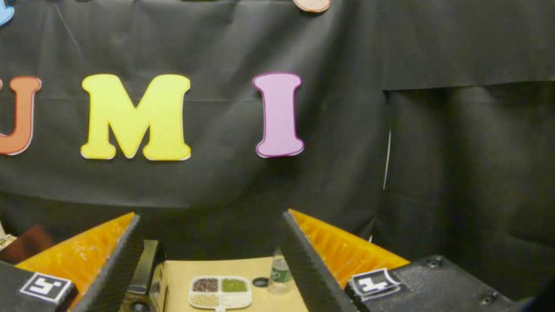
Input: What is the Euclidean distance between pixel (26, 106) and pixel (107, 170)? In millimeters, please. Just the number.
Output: 356
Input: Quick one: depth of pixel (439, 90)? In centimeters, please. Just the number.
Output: 79.4
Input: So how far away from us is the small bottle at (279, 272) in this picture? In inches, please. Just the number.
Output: 26.4
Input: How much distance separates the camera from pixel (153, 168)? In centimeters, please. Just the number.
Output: 81.2
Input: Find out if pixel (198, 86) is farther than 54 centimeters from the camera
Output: yes
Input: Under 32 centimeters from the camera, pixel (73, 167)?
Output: no
